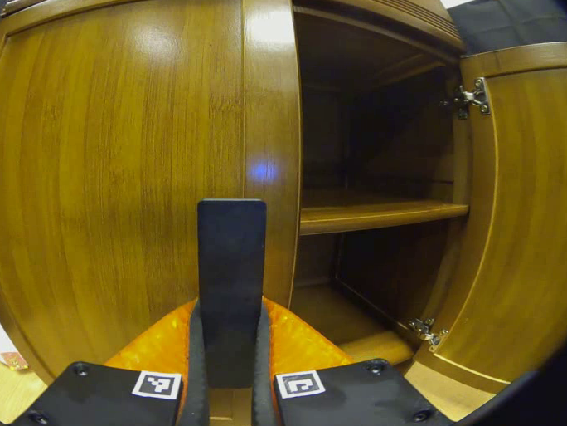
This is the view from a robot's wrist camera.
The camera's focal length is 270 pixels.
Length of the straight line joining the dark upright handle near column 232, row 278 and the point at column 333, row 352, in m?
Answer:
0.060 m.
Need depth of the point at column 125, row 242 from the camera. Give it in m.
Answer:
0.148 m.
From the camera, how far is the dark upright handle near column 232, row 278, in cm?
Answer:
11.9 cm.
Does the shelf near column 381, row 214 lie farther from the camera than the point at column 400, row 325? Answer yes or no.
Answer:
No.
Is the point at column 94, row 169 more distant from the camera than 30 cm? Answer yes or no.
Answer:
No.
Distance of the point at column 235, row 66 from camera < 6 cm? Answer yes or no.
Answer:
No.
